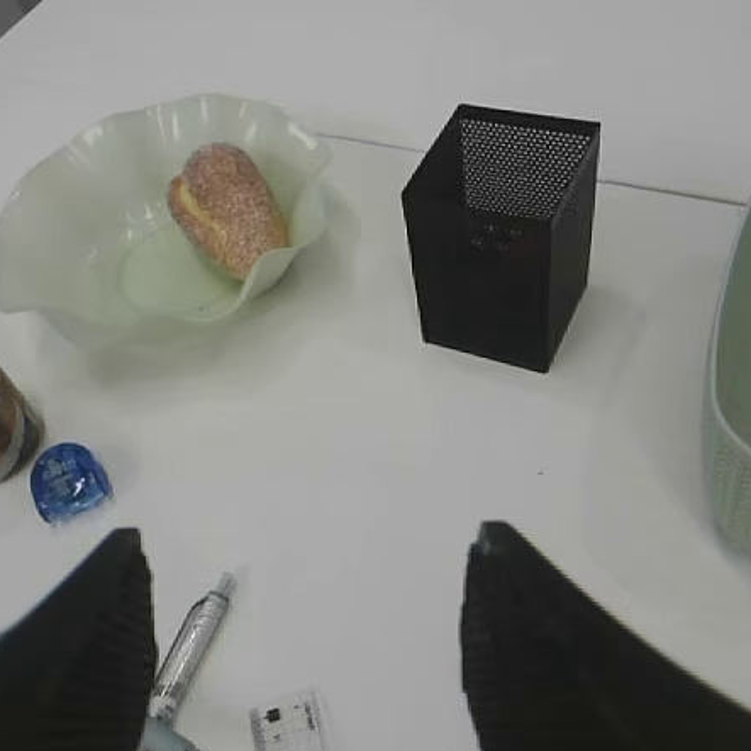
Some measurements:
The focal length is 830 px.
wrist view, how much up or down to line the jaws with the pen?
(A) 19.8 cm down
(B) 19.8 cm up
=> A
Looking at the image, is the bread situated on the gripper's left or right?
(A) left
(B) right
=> A
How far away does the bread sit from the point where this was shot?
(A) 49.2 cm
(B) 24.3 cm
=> A
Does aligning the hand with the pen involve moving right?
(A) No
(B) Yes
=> A
